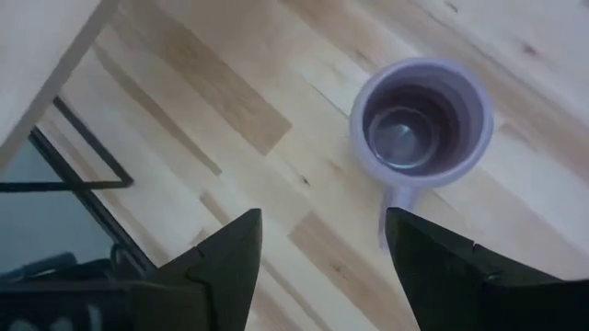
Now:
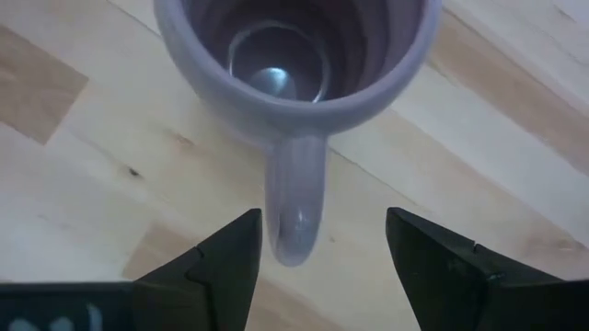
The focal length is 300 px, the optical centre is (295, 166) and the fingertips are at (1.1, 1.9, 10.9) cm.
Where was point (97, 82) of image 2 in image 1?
[296, 127]
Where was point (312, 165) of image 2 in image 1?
[405, 201]
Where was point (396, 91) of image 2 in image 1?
[467, 170]
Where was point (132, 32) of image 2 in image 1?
[321, 103]
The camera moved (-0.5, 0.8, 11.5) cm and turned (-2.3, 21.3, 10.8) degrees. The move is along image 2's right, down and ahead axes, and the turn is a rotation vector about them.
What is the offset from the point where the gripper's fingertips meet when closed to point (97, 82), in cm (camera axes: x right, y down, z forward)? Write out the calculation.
Match in image 1: (296, 127)
Lens distortion: small
With the camera's turn undone = (296, 127) rotated by (2.3, -21.3, -10.8) degrees = (170, 123)
Parallax in x = 170 - 97 = 73 px
Pixels from centre = 170 - 295 = -125 px
Depth = (focal length · move right - pixels from centre · move ahead) / parallax = (300 · (-0.5) - (-125) · 11.5) / 73 = (-150 - (-1437.5)) / 73 = 1287.5 / 73 = 17.6 cm
Right of the camera ≈ -11.8 cm
Down from the camera ≈ -5.0 cm
Offset = (right, down, depth) - fingertips = (-11.8, -5.0, 17.6) - (1.1, 1.9, 10.9) = (-12.9, -6.9, 6.7) cm
Would closing now pinch that exact spot? no
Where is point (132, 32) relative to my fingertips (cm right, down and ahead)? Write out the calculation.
Match in image 1: (321, 103)
Lens distortion: small
With the camera's turn undone = (321, 103) rotated by (2.3, -21.3, -10.8) degrees = (193, 94)
Parallax in y = 94 - 32 = 62 px
Pixels from centre = 94 - 166 = -72 px
Depth = (focal length · move down - pixels from centre · move ahead) / parallax = (300 · 0.8 - (-72) · 11.5) / 62 = (240 - (-828)) / 62 = 1068 / 62 = 17.2 cm
Right of the camera = (x - centre x) · depth / focal length = (132 - 295) · 17.2 / 300 = -9.3 cm
Down from the camera = (y - centre y) · depth / focal length = (32 - 166) · 17.2 / 300 = -7.7 cm
Offset = (right, down, depth) - fingertips = (-9.3, -7.7, 17.2) - (1.1, 1.9, 10.9) = (-10.4, -9.6, 6.3) cm
Would closing now pinch that exact spot? no
